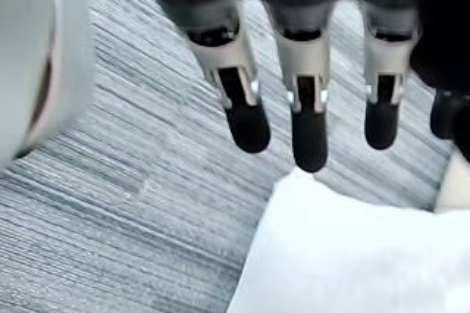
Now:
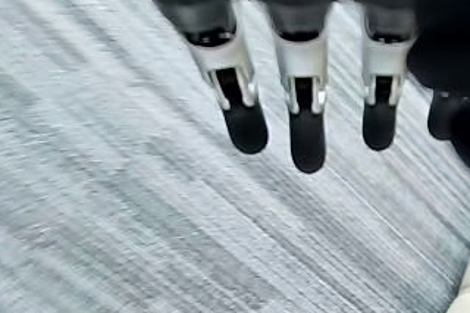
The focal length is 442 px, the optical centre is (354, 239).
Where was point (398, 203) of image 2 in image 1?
hidden
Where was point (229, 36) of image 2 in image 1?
on the gripper
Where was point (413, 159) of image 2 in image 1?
out of view
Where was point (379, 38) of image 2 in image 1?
on the gripper
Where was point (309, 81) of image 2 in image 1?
on the gripper
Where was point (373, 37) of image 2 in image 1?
on the gripper
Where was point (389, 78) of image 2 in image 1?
on the gripper
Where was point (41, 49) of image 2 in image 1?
out of view
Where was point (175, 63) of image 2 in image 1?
out of view
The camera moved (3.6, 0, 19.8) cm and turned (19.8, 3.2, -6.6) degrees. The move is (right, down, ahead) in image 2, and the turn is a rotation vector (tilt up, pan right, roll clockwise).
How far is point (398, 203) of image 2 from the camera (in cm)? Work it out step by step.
Same point in image 1: hidden, so can't triangulate
Estimated depth ≈ 61.0 cm
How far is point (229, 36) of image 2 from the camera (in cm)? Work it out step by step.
Same point in image 1: it moves with the camera, so can't triangulate
Estimated depth ≈ 12.0 cm
